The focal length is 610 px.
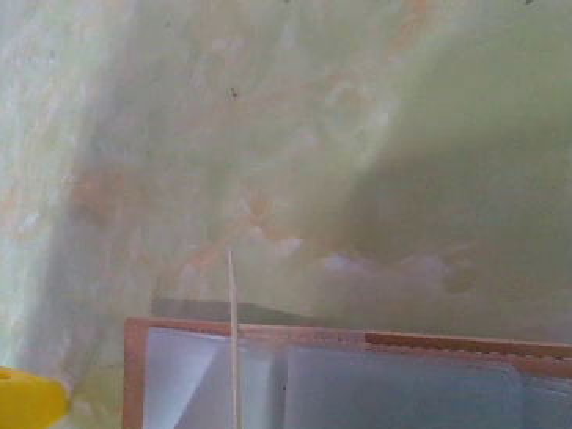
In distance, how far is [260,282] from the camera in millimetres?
167

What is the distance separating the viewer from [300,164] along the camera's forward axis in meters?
0.16

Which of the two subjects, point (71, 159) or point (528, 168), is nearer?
point (528, 168)

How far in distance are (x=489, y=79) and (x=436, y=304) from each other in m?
0.04

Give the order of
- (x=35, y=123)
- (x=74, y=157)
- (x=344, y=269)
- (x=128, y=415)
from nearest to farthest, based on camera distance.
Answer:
(x=344, y=269) < (x=128, y=415) < (x=74, y=157) < (x=35, y=123)

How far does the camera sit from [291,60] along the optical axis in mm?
171

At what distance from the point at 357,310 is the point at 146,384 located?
0.10m

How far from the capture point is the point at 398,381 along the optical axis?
12.4 centimetres

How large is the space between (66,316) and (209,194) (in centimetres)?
11.8

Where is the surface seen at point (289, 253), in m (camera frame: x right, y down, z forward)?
(0.001, 0.010, 0.159)

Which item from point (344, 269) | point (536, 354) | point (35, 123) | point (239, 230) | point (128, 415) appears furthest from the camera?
point (35, 123)

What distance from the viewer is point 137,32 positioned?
0.25m

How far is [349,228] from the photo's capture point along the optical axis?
0.477 ft

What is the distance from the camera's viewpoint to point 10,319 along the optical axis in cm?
32.8

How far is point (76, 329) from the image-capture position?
0.844ft

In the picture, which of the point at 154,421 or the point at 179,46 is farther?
the point at 179,46

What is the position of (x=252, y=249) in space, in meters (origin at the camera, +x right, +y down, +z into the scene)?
(-0.010, 0.010, 0.172)

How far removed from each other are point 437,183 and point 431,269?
1.8 centimetres

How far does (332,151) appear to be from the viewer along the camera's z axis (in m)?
0.15

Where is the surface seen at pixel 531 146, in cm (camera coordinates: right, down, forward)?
(4.4, -1.2, 11.5)

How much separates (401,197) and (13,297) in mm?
269

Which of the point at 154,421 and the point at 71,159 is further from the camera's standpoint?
the point at 71,159

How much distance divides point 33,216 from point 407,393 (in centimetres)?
25.5
